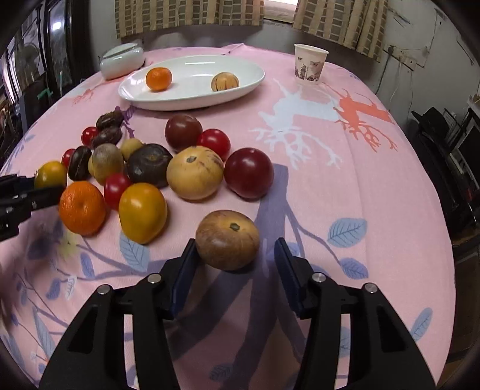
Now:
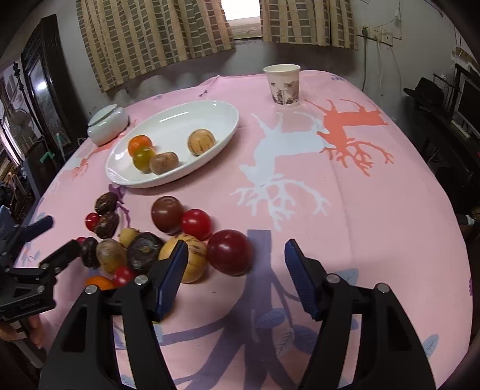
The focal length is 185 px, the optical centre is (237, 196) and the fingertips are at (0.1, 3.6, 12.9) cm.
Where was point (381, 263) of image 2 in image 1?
[387, 223]
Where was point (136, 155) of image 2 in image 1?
[153, 83]
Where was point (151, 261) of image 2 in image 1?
[157, 168]
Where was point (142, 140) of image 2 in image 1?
[163, 72]
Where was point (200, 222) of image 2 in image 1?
[219, 141]
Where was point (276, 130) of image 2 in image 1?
[296, 96]
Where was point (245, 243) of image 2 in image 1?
[269, 164]
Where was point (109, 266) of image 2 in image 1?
[103, 172]
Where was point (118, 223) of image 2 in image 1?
[121, 139]
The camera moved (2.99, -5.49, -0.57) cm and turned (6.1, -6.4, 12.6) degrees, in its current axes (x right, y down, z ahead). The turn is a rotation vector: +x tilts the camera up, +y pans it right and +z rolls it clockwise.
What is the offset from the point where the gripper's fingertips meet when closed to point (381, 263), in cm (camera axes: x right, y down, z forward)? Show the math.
Match in image 1: (387, 223)
Lens distortion: too large to triangulate
Depth ≈ 12.2 cm
Right of the camera ≈ 13.1 cm
Down from the camera ≈ 6.2 cm
From the fingertips = (right, down, depth) - fingertips = (13.1, 6.2, 12.2) - (0.1, 3.6, 12.9) = (13.0, 2.6, -0.7) cm
Between the fingers? no
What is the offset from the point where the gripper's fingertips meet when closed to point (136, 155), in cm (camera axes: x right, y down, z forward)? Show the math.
Match in image 1: (153, 83)
Lens distortion: too large to triangulate
Depth ≈ 25.0 cm
Right of the camera ≈ -15.6 cm
Down from the camera ≈ -6.3 cm
From the fingertips = (right, down, depth) - fingertips = (-15.6, -6.3, 25.0) - (0.1, 3.6, 12.9) = (-15.7, -9.9, 12.1) cm
Between the fingers? no
